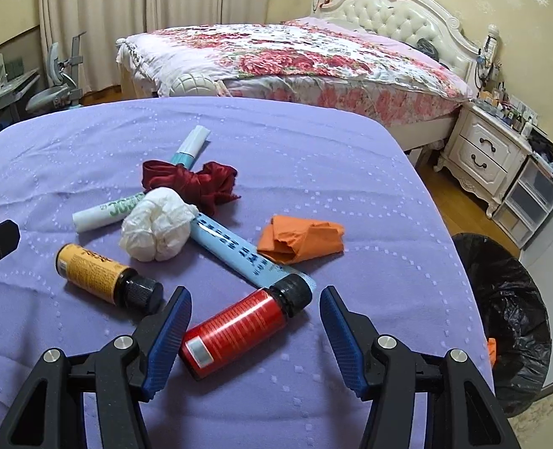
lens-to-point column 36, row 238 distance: 139 millimeters.
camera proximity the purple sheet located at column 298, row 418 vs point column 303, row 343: The purple sheet located at column 298, row 418.
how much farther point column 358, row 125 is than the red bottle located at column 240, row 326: 209 millimeters.
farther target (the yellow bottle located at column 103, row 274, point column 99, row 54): Point column 99, row 54.
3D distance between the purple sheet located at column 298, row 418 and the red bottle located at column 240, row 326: 54 millimeters.
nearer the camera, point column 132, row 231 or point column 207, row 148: Point column 132, row 231.
